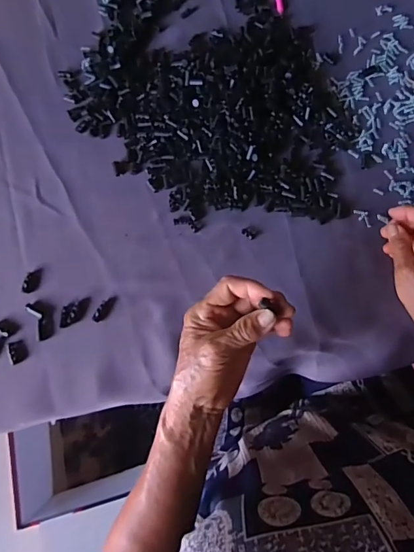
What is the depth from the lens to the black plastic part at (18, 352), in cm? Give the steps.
Edges: (12, 341), (19, 363)
Physical size across the line of sight ≈ 2.6 cm
Size in the image = √((19 - 12)² + (363 - 341)²) = 23 px
Focal length ≈ 410 px
Distance = focal length × physical size / size in the image = 410 × 2.6 / 23 = 46.3 cm
